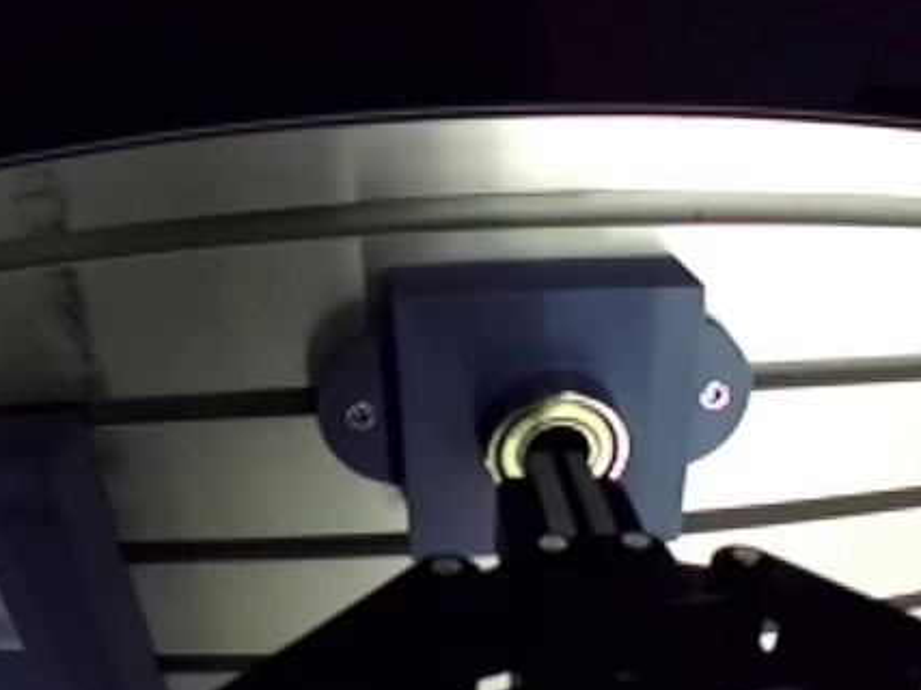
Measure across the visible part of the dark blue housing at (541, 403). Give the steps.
Real size ≈ 11.7 cm
Edges: (318, 419), (746, 390)
Size in the image = √((746 − 318)² + (419 − 390)²) = 429 px
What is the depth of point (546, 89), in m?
0.19
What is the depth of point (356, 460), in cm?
22.3
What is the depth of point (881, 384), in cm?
22.6
